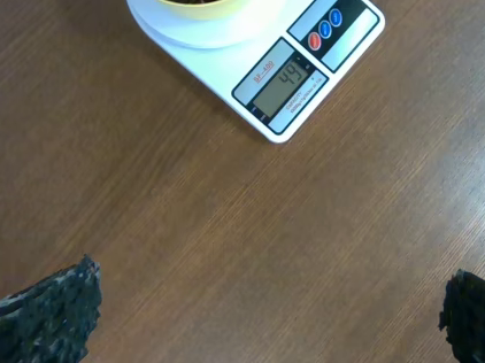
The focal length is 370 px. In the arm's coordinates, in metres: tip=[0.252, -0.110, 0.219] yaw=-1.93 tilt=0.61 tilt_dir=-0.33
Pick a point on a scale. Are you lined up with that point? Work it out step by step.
Scale: pixel (353, 35)
Going straight down, the gripper lands at: (281, 236)
Offset right in the picture ≈ 0.061 m
Offset up in the picture ≈ 0.176 m
Picture right, in the arm's axes = (cos(yaw), sin(yaw)) = (cos(-1.93), sin(-1.93)) = (-0.352, -0.936)
Picture up, in the arm's axes = (-sin(yaw), cos(yaw)) = (0.936, -0.352)
Move = offset right × picture right + offset up × picture up = 0.061 × (-0.352, -0.936) + 0.176 × (0.936, -0.352) = (0.143, -0.119) m
Goal = tip + move = (0.252, -0.110) + (0.143, -0.119) = (0.395, -0.229) m
Length of the move = √(0.143² + (-0.119)²) = 0.186 m
Lined up (within 0.02 m)? 0.186 ≥ 0.02, so no
